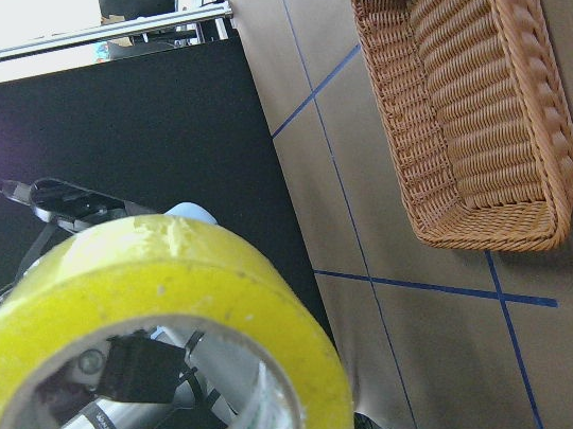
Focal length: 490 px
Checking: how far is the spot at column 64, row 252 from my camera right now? Close to 0.13 meters.
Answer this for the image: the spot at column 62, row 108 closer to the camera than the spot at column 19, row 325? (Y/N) N
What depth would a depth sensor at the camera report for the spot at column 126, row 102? That's 1.35 meters.
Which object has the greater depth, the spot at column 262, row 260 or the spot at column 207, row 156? The spot at column 207, row 156 is the more distant one.
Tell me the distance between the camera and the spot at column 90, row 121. Depth: 1.32 meters.
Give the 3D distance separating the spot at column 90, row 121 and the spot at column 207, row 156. 0.33 meters or so.
